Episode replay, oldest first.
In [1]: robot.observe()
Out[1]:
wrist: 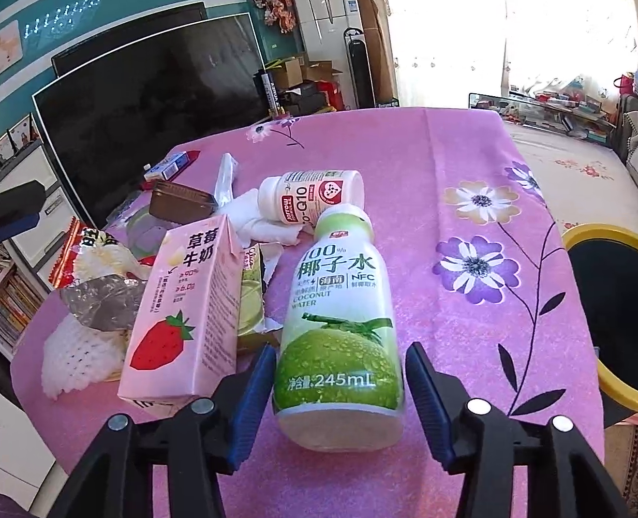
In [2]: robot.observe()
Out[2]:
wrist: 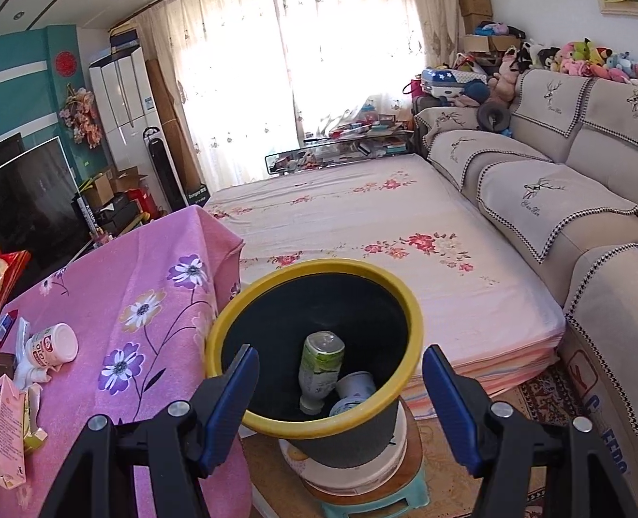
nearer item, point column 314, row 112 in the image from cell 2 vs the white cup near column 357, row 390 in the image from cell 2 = the white cup near column 357, row 390 in the image from cell 2
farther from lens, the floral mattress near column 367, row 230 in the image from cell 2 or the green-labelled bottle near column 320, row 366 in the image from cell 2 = the floral mattress
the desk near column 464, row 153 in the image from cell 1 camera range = 306 mm
